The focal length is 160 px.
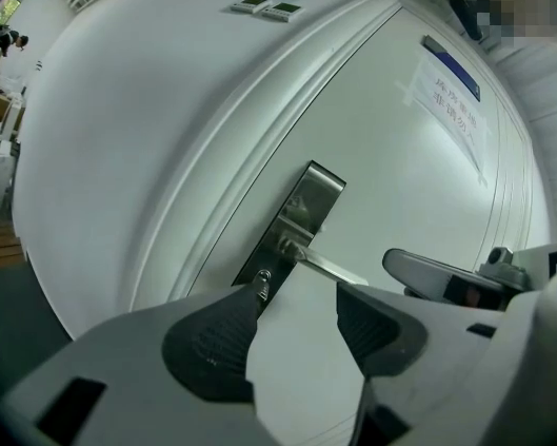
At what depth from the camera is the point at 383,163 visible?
23.7cm

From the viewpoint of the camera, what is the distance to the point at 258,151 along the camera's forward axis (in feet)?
0.782

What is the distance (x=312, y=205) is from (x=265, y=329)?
0.238m

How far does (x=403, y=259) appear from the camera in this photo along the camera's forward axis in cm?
10.8

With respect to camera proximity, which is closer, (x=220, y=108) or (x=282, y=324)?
(x=220, y=108)

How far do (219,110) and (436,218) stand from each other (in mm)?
457

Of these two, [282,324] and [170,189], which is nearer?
[170,189]

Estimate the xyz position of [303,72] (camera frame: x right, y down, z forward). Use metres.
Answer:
(0.041, -0.273, 0.214)

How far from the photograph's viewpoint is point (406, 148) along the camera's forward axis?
0.757 feet

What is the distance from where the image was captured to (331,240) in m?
0.251

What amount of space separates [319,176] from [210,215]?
0.603ft

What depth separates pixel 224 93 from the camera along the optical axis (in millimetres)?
234

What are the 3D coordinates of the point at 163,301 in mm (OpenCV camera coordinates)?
(-221, 152, 262)

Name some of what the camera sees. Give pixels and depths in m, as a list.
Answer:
- key (262, 280): 0.250 m

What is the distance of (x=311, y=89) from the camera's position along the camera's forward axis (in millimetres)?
226

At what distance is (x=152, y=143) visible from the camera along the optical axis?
24.9 cm

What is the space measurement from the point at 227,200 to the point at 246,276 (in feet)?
0.409
